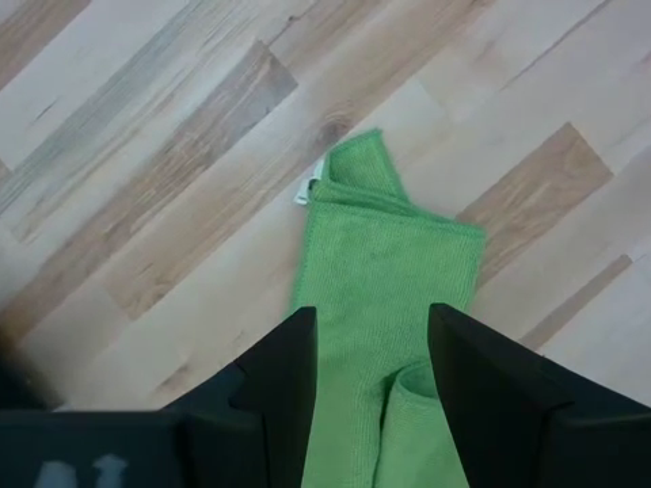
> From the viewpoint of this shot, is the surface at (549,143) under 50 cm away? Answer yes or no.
Yes.
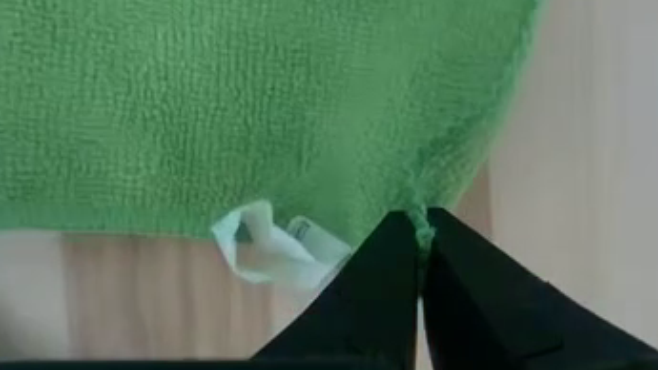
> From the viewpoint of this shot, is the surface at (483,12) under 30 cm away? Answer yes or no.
Yes.
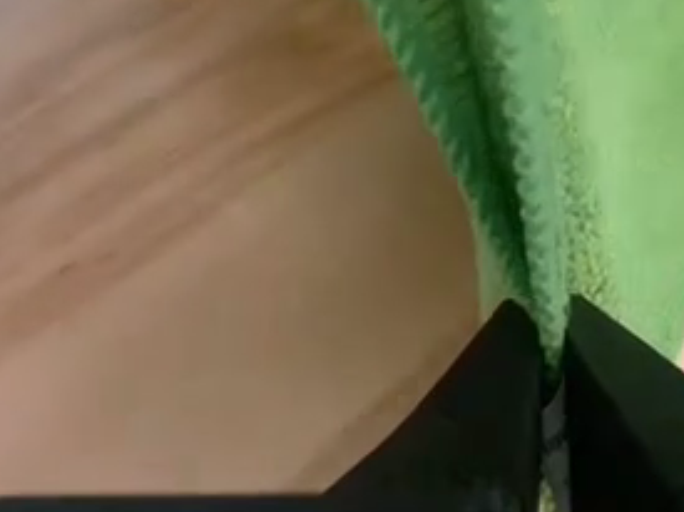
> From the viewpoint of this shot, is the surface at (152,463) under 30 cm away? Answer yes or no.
Yes.
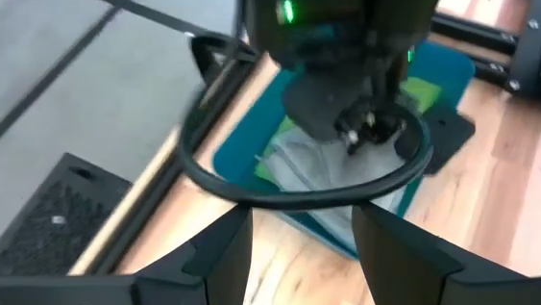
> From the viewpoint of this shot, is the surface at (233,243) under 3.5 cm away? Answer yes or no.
No.
